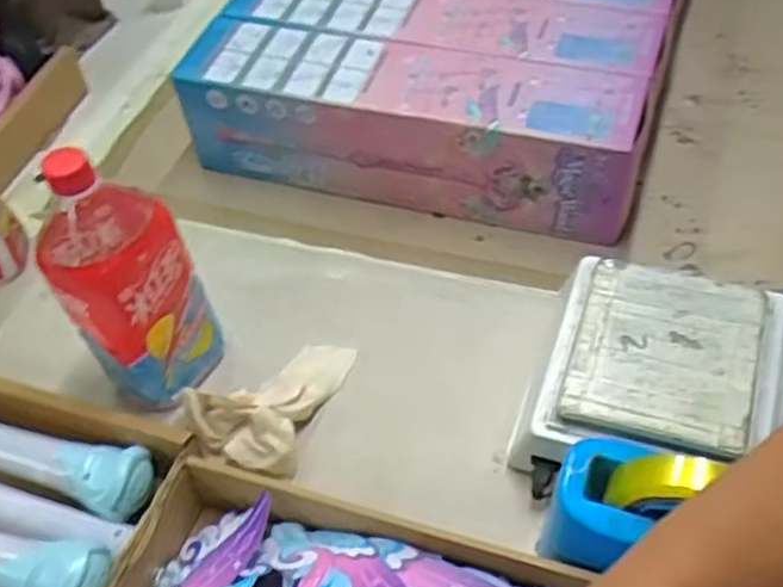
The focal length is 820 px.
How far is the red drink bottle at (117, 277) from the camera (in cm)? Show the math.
Edges: (46, 153), (200, 383)
Physical size: about 20.4 cm
Size in pixels = sqrt((200 - 46)^2 + (383 - 153)^2) = 277 px
Distance from the camera = focal length * physical size / size in pixels = 820 * 20.4 / 277 = 60.4 cm
